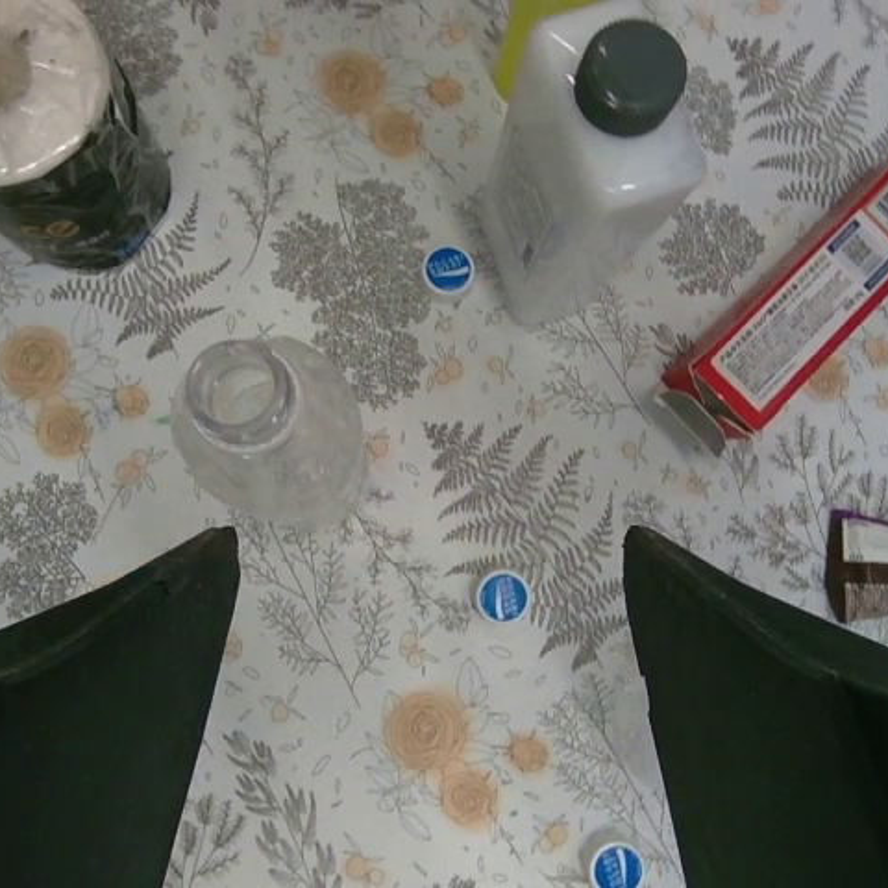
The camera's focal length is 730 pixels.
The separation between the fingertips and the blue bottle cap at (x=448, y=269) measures 11 in.
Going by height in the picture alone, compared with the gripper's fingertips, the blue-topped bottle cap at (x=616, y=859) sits lower.
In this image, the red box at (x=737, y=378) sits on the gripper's right.
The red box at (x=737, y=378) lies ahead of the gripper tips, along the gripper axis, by 7 in.
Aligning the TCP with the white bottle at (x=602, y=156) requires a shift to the right.
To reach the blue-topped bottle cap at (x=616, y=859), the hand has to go right.
